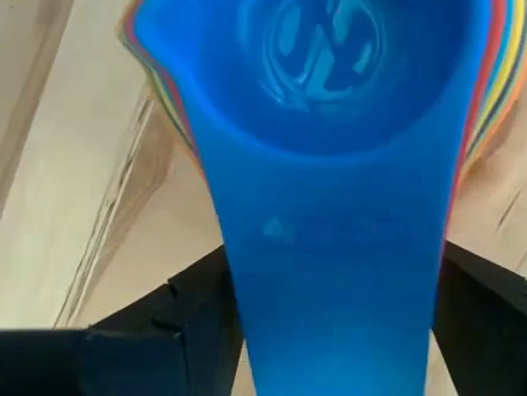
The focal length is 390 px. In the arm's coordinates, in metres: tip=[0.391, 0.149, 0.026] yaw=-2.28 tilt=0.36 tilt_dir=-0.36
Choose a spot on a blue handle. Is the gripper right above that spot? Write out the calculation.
Blue handle: at (329, 241)
Going straight down, the gripper lands at: (338, 248)
Offset right in the image ≈ -0.001 m
Offset up in the image ≈ 0.009 m
Image right, in the arm's axes = (cos(yaw), sin(yaw)) = (cos(-2.28), sin(-2.28)) = (-0.651, -0.759)
Image up, in the arm's axes = (-sin(yaw), cos(yaw)) = (0.759, -0.651)
Move = offset right × image right + offset up × image up = -0.001 × (-0.651, -0.759) + 0.009 × (0.759, -0.651) = (0.007, -0.005) m
New position = tip + move = (0.391, 0.149) + (0.007, -0.005) = (0.398, 0.144) m
Length of the move = √(0.007² + (-0.005)²) = 0.009 m
Lined up (within 0.02 m)? 0.009 < 0.02, so yes
